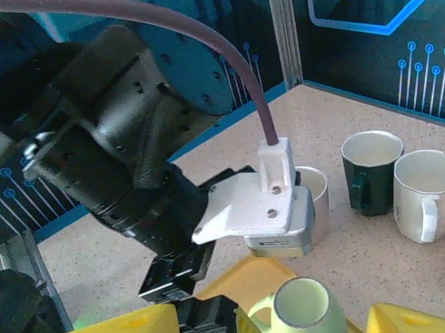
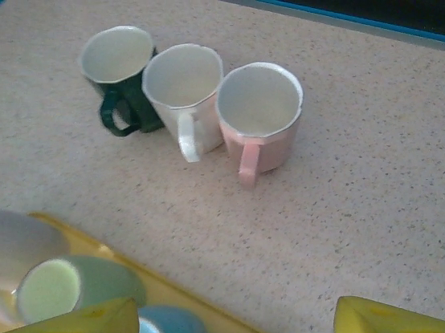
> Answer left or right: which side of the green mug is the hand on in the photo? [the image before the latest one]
left
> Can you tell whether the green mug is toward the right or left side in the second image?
left
